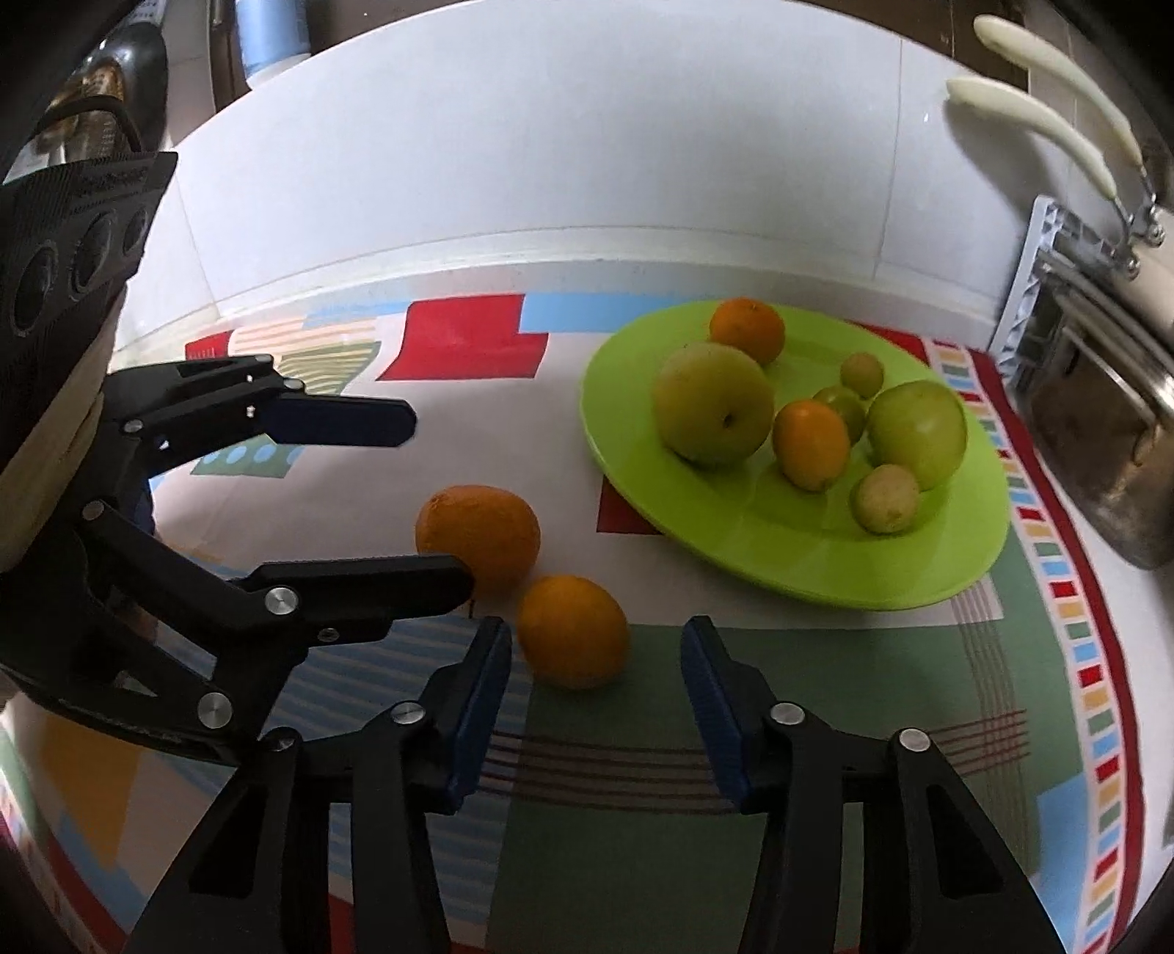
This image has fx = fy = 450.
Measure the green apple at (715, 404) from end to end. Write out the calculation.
Physical span ≈ 4.7 cm
Edges: (652, 404), (773, 404)
Span in pixels = 773 - 652 = 121 px
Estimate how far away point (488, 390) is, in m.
0.240
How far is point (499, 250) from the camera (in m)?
0.275
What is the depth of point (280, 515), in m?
0.184
